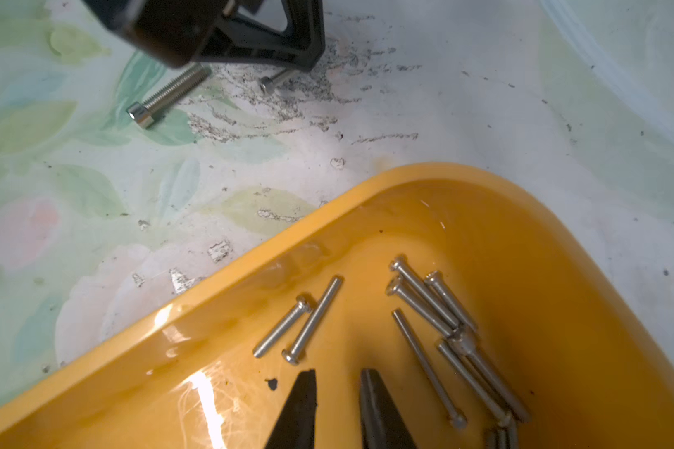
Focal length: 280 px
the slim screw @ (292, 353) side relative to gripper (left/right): Left.
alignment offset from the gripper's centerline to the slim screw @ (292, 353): 19 mm left / 23 mm down.
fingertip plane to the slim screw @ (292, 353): 30 mm.
